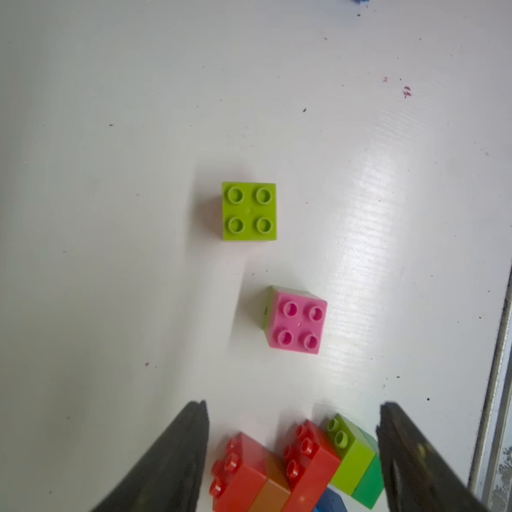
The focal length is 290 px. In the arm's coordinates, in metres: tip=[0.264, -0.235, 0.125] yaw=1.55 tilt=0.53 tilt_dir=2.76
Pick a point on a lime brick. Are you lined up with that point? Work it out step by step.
Lime brick: at (249, 211)
Spot straight below the gripper: (261, 334)
Error right in the image: about -0.011 m
Error up in the image: about 0.076 m
Image right, in the arm's axes = (cos(yaw), sin(yaw)) = (cos(1.55), sin(1.55)) = (0.021, 1.000)
Image up, in the arm's axes = (-sin(yaw), cos(yaw)) = (-1.000, 0.021)
Move = error right * image right + error up * image up = -0.011 * (0.021, 1.000) + 0.076 * (-1.000, 0.021) = (-0.076, -0.009) m
New position = tip + move = (0.264, -0.235) + (-0.076, -0.009) = (0.188, -0.244) m
Distance to move = sqrt((-0.076)^2 + (-0.009)^2) = 0.077 m
Lined up (within 0.02 m)? 0.077 >= 0.02, so no
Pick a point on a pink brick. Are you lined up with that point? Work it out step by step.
Pink brick: at (296, 321)
Spot straight below the gripper: (261, 334)
Error right in the image: about 0.018 m
Error up in the image: about 0.014 m
Image right, in the arm's axes = (cos(yaw), sin(yaw)) = (cos(1.55), sin(1.55)) = (0.021, 1.000)
Image up, in the arm's axes = (-sin(yaw), cos(yaw)) = (-1.000, 0.021)
Move = error right * image right + error up * image up = 0.018 * (0.021, 1.000) + 0.014 * (-1.000, 0.021) = (-0.014, 0.018) m
New position = tip + move = (0.264, -0.235) + (-0.014, 0.018) = (0.250, -0.217) m
Distance to move = sqrt((-0.014)^2 + 0.018^2) = 0.023 m
Lined up (within 0.02 m)? 0.023 >= 0.02, so no
